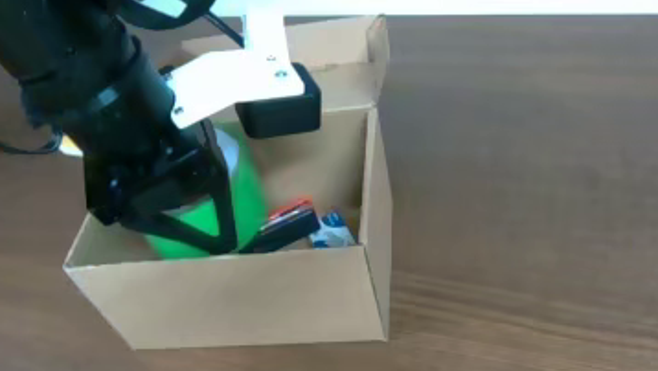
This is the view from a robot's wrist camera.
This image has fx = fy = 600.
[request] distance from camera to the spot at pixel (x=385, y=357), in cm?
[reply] It's roughly 39.3cm from the lens.
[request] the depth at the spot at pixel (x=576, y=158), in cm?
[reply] The depth is 49.5cm.
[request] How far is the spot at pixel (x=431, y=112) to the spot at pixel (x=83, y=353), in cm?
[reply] Just about 37.0cm.
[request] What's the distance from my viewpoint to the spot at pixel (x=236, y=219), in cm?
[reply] Roughly 40.4cm from the viewpoint.
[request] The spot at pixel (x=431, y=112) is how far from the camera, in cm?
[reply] It's roughly 58.0cm from the lens.
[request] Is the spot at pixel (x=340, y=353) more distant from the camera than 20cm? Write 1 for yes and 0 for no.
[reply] 1
